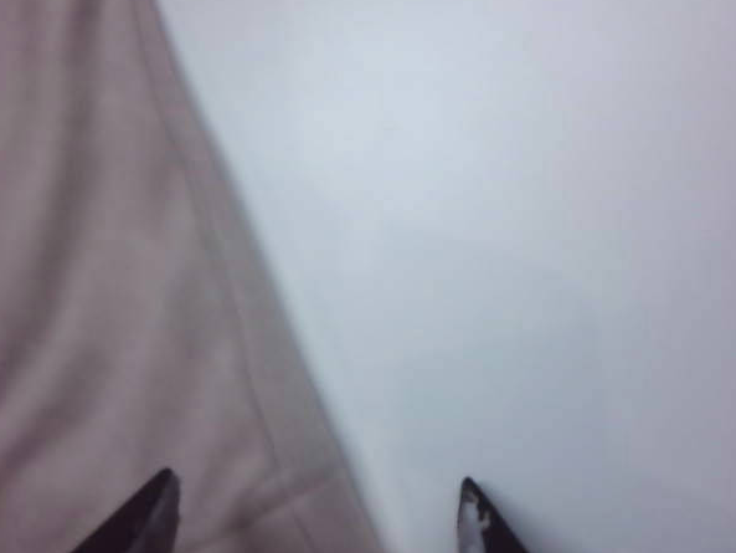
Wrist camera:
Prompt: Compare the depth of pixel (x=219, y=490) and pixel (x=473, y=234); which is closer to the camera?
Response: From the camera's viewpoint, the closer of pixel (x=219, y=490) and pixel (x=473, y=234) is pixel (x=473, y=234).

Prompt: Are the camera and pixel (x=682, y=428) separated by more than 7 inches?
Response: no

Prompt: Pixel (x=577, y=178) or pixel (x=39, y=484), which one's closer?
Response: Weighing pixel (x=39, y=484) against pixel (x=577, y=178) for camera distance, the nearer is pixel (x=577, y=178).

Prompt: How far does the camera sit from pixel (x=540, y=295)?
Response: The depth of pixel (x=540, y=295) is 4.1 inches.

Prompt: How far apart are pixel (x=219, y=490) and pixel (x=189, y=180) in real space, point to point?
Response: Taking depth into account, pixel (x=219, y=490) and pixel (x=189, y=180) are 2.9 inches apart.

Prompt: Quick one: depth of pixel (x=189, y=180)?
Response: The camera depth at pixel (x=189, y=180) is 5.5 inches.

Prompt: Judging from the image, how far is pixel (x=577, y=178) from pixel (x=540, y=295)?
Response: Pixel (x=540, y=295) lies at a distance from pixel (x=577, y=178) of about 0.9 inches.

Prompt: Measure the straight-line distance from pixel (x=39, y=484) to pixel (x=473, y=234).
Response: Pixel (x=39, y=484) and pixel (x=473, y=234) sit about 5.7 inches from each other.

